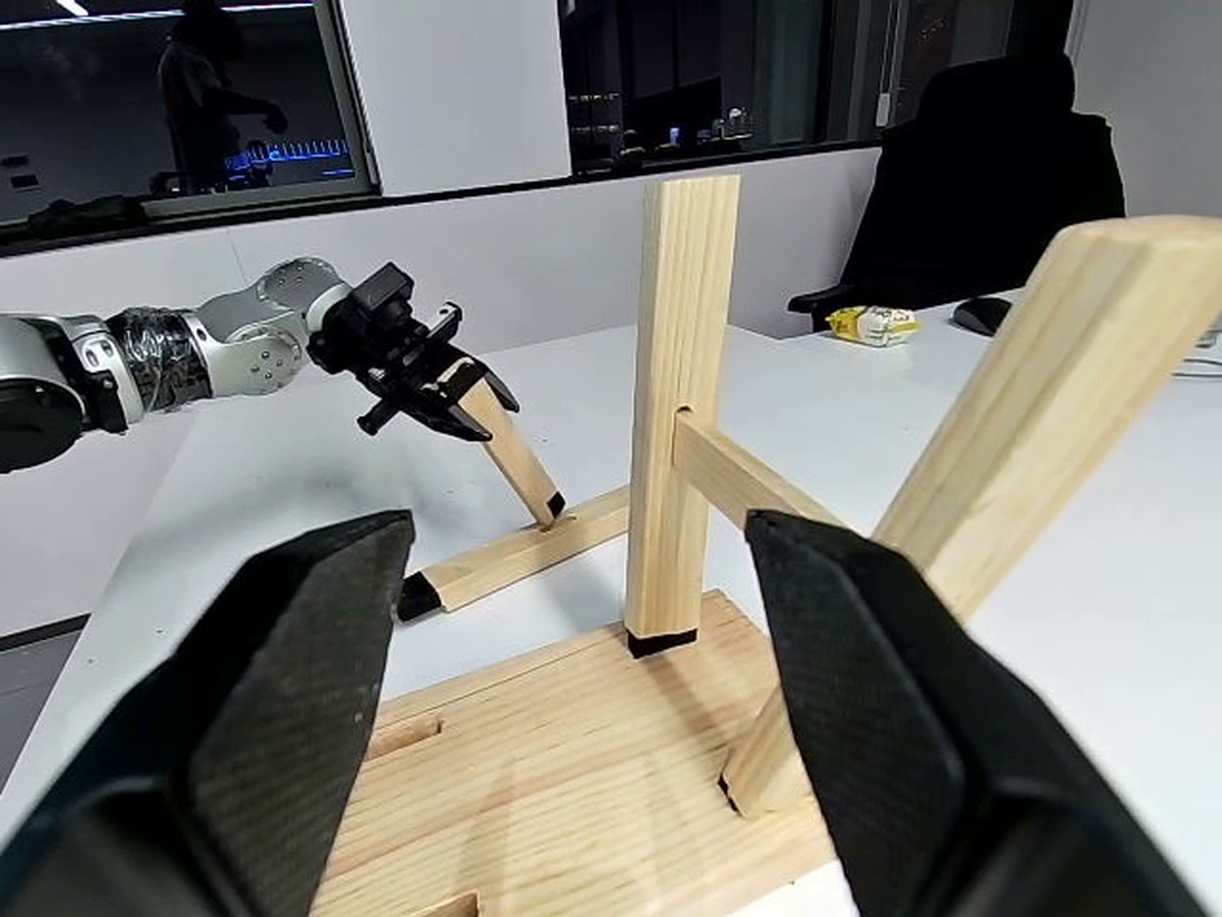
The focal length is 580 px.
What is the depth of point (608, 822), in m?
0.22
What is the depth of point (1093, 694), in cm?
27.4
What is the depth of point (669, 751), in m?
0.24
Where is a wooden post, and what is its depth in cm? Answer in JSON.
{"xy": [694, 211], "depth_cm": 23.4}
